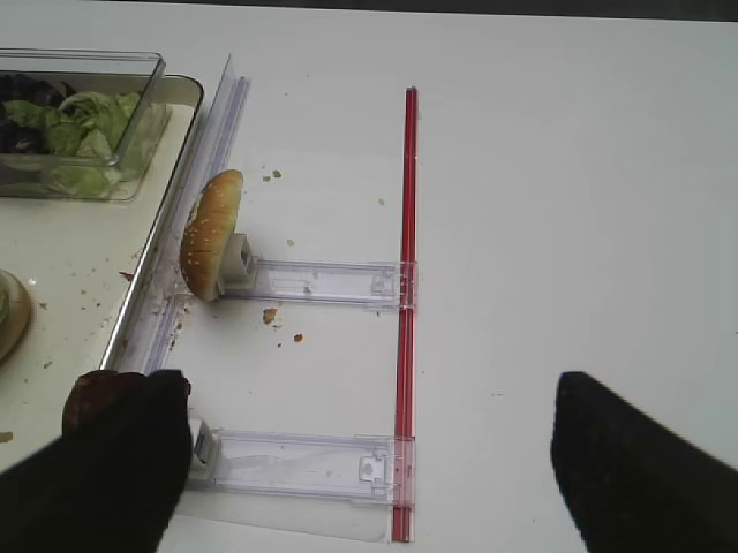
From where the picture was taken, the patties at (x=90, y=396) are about 290 mm away.
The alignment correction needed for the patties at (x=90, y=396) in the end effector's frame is 143 mm left and 98 mm down.
